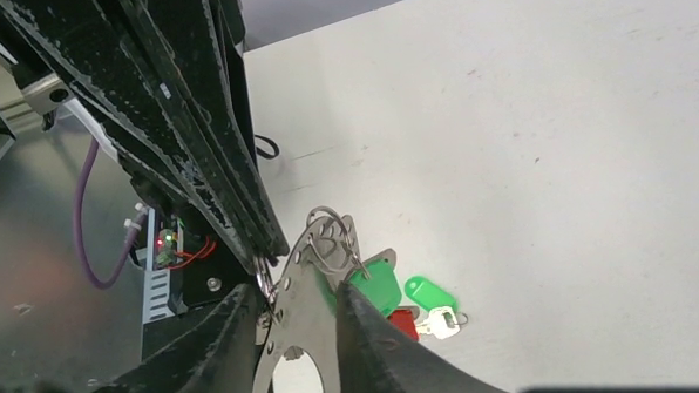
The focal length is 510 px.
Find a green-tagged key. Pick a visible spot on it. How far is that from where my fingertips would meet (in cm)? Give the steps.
Where the fingertips would meet: at (295, 294), depth: about 14.9 cm
Green-tagged key: at (425, 292), depth: about 42.5 cm
Forward = object depth - fingertip depth = 42.5 - 14.9 = 27.6 cm
Right of the fingertips: about 10.6 cm
Down from the fingertips: about 3.2 cm
Distance = sqrt(forward^2 + right^2 + down^2) = sqrt(27.6^2 + 10.6^2 + 3.2^2) = 29.7 cm
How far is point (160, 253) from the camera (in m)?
0.54
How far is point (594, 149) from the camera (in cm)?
45.3
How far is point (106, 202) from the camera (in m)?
0.61
